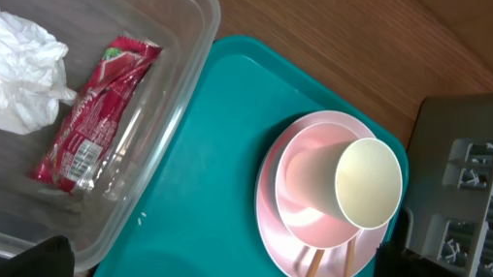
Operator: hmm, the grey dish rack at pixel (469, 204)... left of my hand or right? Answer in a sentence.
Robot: Horizontally, the grey dish rack at pixel (469, 204) is offset from the gripper to the right.
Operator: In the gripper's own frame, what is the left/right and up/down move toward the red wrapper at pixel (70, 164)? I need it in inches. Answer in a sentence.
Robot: The alignment correction needed for the red wrapper at pixel (70, 164) in the gripper's own frame is 5 in left and 2 in down.
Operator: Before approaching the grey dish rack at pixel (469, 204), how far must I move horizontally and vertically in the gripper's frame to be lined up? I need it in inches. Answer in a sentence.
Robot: To center the grey dish rack at pixel (469, 204) on the tool axis, the gripper moves 10 in right and 5 in down.
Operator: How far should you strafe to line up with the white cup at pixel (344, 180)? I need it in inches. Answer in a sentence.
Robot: Lining my fingers up with the white cup at pixel (344, 180) takes a sideways move of 4 in right.
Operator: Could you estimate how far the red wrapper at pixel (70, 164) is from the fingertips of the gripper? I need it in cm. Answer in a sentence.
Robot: From the fingertips, the distance to the red wrapper at pixel (70, 164) comes to 19 cm.
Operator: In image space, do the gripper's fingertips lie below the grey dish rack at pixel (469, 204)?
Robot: Yes.
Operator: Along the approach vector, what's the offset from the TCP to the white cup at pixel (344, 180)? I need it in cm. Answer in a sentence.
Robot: The white cup at pixel (344, 180) lies ahead of the gripper tips, along the gripper axis, by 14 cm.
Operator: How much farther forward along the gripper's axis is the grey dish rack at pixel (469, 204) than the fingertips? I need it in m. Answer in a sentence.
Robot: The approach depth from the fingertips to the grey dish rack at pixel (469, 204) is about 0.20 m.
